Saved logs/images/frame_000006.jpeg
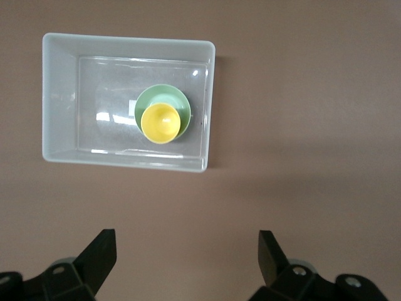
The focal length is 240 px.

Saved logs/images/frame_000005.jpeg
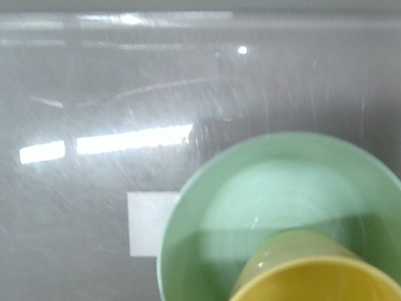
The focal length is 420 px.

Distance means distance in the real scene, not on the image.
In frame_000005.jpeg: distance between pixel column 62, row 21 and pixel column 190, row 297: 15.8 centimeters.
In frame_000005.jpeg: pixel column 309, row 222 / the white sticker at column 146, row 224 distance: 9.1 centimeters.
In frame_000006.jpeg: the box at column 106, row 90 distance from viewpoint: 54.9 centimeters.
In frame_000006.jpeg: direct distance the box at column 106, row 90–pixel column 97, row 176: 19.9 centimeters.
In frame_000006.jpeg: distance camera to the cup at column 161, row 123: 49.3 centimeters.
